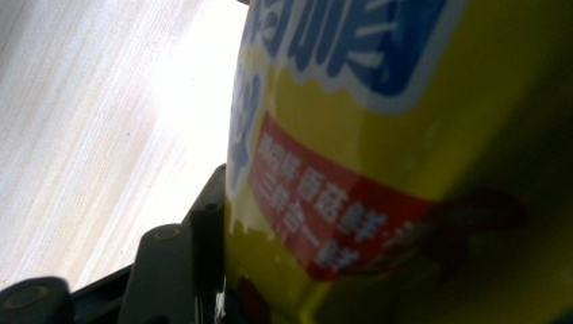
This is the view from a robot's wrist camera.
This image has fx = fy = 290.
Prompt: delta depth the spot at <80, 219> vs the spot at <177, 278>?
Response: 5.0 in

